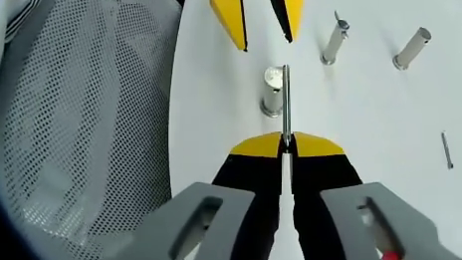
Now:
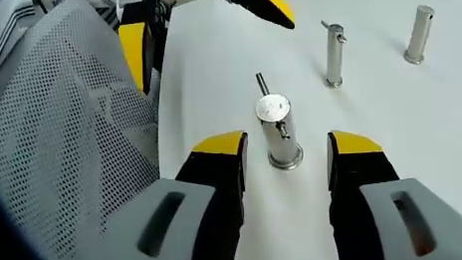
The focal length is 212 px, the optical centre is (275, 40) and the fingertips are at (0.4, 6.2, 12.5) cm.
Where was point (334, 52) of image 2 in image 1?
[335, 41]
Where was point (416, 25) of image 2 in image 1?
[411, 42]
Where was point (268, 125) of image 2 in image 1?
[269, 86]
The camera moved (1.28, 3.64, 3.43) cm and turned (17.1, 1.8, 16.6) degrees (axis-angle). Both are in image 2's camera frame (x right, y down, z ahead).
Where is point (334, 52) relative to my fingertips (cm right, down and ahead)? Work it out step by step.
In image 1: (335, 41)
Lens distortion: small
Without the rotation = (335, 41) rotated by (-17.1, -1.8, -16.6) degrees = (337, 88)
Parallax in y = 88 - 52 = 36 px
Pixels from centre = 88 - 40 = 48 px
Depth = (focal length × move down - pixels from centre × move ahead) / parallax = (212 × 3.64 - 48 × 3.43) / 36 = (771.68 - 164.64) / 36 = 607.04 / 36 = 16.9 cm
Right of the camera = (x - centre x) × depth / focal length = (334 - 275) × 16.9 / 212 = 4.7 cm
Down from the camera = (y - centre y) × depth / focal length = (52 - 40) × 16.9 / 212 = 1.0 cm
Offset = (right, down, depth) - fingertips = (4.7, 1.0, 16.9) - (0.4, 6.2, 12.5) = (4.3, -5.2, 4.4) cm
Between the fingers? no
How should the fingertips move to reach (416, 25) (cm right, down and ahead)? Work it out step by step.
In image 1: (411, 42)
Lens distortion: too large to triangulate
Estimated depth ≈ 19.1 cm
Right of the camera ≈ 15.2 cm
Down from the camera ≈ -1.6 cm
Offset = (right, down, depth) - fingertips = (15.2, -1.6, 19.1) - (0.4, 6.2, 12.5) = (14.8, -7.8, 6.6) cm
Between the fingers? no
